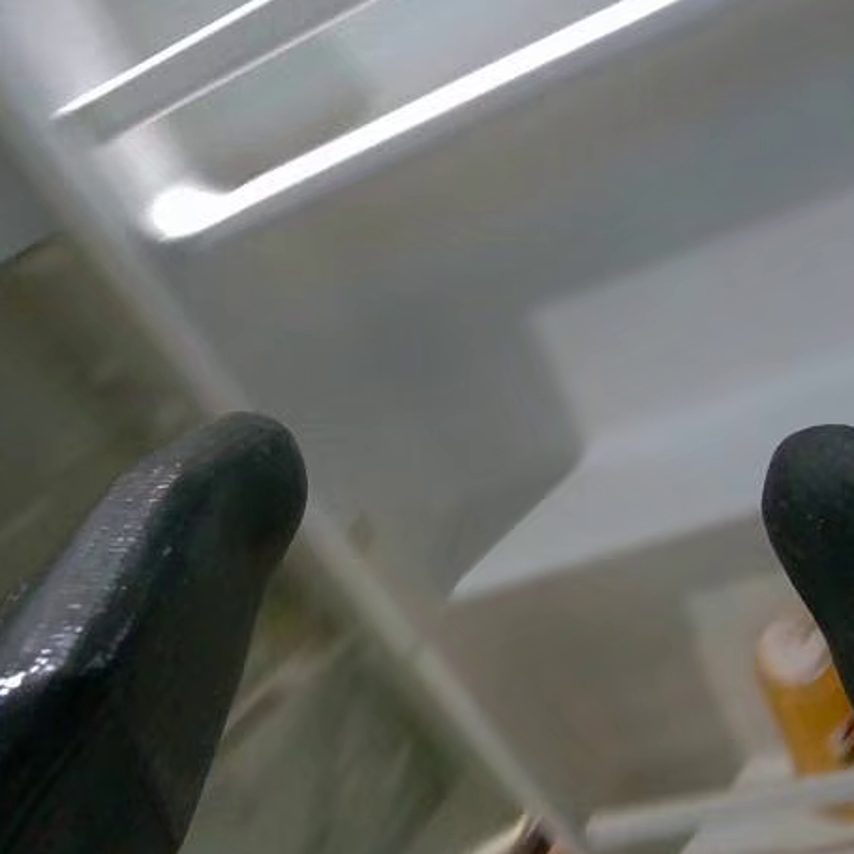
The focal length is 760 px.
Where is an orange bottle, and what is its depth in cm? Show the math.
Pixel: (808, 687)
Opposite edges: (777, 620), (839, 769)
Span in the image = √((839 - 777)² + (769 - 620)²) = 161 px
Real span ≈ 9.8 cm
Depth = focal length × real span / span in the image = 760 × 9.8 / 161 = 46.3 cm
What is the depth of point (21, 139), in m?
0.228
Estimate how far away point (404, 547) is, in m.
0.360
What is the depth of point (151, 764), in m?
0.064
